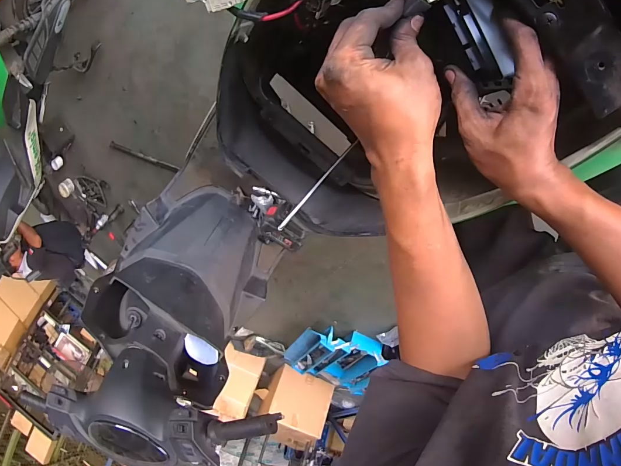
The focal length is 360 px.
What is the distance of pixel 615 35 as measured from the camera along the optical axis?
0.501ft

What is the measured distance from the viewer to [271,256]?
43.87 inches

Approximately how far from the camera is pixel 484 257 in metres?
0.48

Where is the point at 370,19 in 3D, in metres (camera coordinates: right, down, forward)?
(0.035, -0.147, 0.217)

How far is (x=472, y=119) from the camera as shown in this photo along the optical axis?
0.799 feet

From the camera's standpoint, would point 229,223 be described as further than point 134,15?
No

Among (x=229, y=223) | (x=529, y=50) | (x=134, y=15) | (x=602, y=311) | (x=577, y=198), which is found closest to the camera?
(x=529, y=50)

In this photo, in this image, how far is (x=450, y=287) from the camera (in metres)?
0.28

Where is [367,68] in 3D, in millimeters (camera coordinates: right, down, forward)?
(34, -108, 218)

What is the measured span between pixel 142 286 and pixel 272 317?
1.39 m

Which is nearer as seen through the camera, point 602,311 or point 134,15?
point 602,311

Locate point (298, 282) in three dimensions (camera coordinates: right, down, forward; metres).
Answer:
(-0.065, 0.249, 1.844)

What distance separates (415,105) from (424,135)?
0.02m

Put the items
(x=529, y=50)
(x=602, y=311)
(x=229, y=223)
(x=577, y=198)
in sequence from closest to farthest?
(x=529, y=50) → (x=577, y=198) → (x=602, y=311) → (x=229, y=223)

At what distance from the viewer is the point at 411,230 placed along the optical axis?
0.26 meters

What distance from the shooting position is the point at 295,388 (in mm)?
2343

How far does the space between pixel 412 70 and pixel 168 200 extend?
3.152ft

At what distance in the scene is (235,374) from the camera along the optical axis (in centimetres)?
221.4

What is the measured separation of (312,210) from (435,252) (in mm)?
352

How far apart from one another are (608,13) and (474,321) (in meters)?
0.28

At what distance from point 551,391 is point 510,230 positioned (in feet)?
1.11

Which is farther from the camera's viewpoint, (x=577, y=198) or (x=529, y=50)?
(x=577, y=198)

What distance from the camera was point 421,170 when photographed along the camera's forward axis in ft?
0.81
